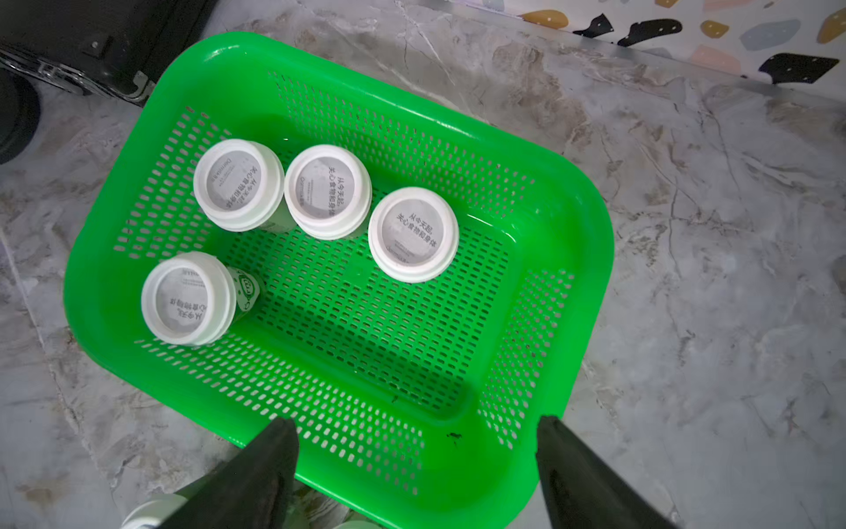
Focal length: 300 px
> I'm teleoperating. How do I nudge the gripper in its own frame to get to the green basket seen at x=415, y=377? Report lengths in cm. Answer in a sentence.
Move the gripper 0.3 cm left, 13.8 cm down and 15.3 cm forward.
